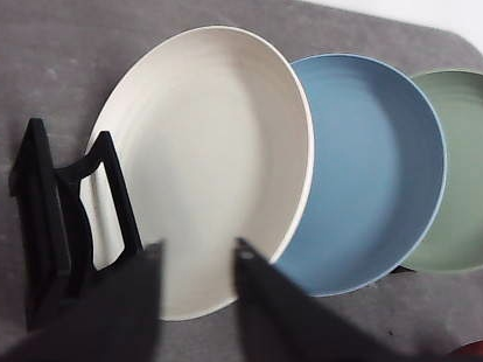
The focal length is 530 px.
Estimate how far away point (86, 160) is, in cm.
40.9
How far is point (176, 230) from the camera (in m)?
0.378
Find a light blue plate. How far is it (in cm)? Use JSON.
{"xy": [380, 154], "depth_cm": 41.8}
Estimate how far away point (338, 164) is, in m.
0.437
